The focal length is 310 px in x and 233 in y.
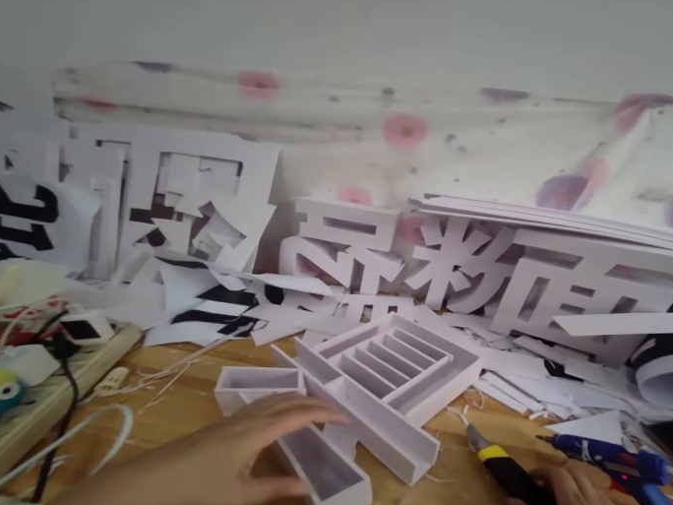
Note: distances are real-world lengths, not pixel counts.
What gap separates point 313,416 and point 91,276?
0.730 meters

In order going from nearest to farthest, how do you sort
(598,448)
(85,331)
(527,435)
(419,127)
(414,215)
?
1. (598,448)
2. (527,435)
3. (85,331)
4. (419,127)
5. (414,215)

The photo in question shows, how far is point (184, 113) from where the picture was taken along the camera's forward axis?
70.8 cm

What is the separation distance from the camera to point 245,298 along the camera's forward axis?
2.069 feet

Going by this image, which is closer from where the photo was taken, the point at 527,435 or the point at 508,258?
the point at 527,435

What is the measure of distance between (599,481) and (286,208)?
0.758m

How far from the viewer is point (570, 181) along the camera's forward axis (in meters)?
0.483

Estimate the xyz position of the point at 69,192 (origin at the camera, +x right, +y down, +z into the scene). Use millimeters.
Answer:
(-503, -143, 772)

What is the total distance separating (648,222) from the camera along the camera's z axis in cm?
45.5

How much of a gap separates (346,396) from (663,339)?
1.452ft

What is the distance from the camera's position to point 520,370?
402mm

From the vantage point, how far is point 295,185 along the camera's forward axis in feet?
2.323

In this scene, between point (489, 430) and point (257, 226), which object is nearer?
point (489, 430)

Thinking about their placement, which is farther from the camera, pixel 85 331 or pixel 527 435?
pixel 85 331

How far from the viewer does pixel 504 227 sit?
1.672ft

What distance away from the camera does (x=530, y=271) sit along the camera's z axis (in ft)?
1.457

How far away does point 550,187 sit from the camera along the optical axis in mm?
504

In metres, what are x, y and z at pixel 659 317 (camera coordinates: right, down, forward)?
(0.434, 0.112, 0.329)

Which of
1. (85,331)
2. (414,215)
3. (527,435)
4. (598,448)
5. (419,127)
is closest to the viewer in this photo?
(598,448)

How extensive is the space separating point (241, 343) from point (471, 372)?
36.2cm

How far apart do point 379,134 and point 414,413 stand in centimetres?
57.7

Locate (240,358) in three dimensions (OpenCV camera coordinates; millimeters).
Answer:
(-140, 212, 487)

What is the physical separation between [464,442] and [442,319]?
0.295 m
